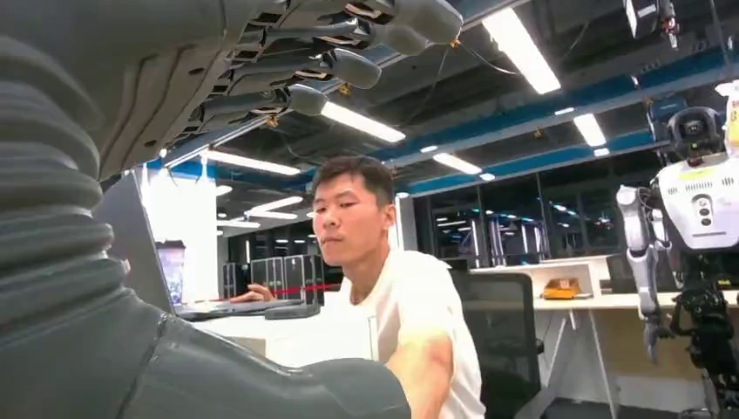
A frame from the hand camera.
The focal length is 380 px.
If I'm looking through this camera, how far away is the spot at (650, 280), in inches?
about 56.9 in

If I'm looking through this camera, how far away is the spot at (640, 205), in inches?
about 60.1 in

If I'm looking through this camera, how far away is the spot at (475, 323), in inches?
about 45.5 in

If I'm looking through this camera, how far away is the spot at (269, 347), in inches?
about 17.8 in

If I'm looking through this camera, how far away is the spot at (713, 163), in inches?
about 51.4 in

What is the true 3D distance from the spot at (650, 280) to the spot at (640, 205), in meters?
about 0.305 m

